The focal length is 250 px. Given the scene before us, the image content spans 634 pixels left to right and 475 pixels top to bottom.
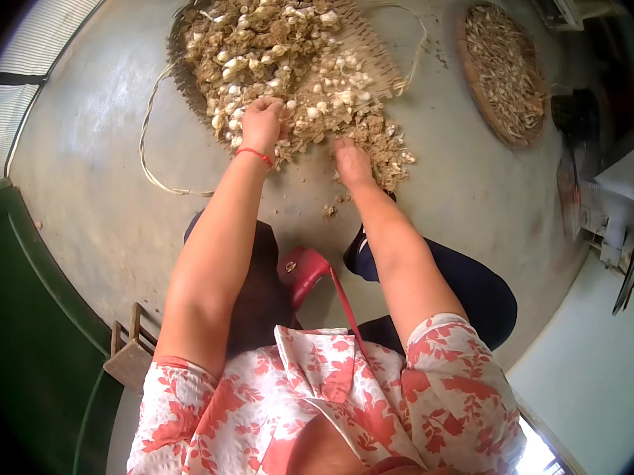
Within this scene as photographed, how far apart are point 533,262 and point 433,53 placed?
110.5cm

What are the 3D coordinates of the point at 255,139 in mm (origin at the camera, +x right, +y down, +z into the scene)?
(-83, -130, 300)

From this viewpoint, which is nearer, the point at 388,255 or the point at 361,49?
the point at 388,255

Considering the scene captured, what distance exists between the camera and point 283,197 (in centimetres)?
57.4

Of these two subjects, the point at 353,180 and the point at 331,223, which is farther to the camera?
the point at 331,223

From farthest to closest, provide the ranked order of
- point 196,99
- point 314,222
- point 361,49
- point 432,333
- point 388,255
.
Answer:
point 314,222 > point 361,49 > point 196,99 > point 388,255 > point 432,333

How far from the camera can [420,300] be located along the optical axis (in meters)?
0.246

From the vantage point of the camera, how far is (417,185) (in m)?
0.638

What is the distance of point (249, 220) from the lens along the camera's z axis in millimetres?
295

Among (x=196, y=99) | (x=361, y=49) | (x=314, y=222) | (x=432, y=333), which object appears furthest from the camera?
(x=314, y=222)

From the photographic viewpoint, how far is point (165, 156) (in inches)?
18.45

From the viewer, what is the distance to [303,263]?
0.459m

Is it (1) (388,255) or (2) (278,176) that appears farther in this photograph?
(2) (278,176)

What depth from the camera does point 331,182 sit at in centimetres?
58.5

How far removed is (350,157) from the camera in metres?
0.474

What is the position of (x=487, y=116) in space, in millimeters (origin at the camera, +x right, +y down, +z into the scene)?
(499, -359, 526)

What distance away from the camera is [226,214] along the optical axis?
26.9 cm

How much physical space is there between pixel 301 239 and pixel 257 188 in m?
0.327

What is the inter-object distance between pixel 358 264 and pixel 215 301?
1.279ft

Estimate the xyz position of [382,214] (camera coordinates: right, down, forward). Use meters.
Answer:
(0.099, -0.035, 0.361)

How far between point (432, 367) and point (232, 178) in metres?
0.301

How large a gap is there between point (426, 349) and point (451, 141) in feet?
2.096

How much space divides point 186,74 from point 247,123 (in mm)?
244
